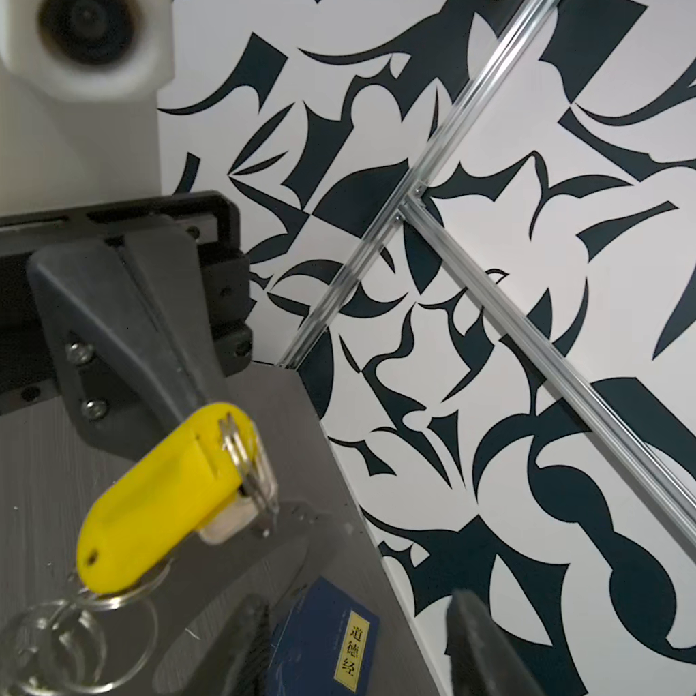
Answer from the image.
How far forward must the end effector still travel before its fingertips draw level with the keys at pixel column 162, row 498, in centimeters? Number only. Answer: 1.9
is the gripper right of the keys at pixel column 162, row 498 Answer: yes
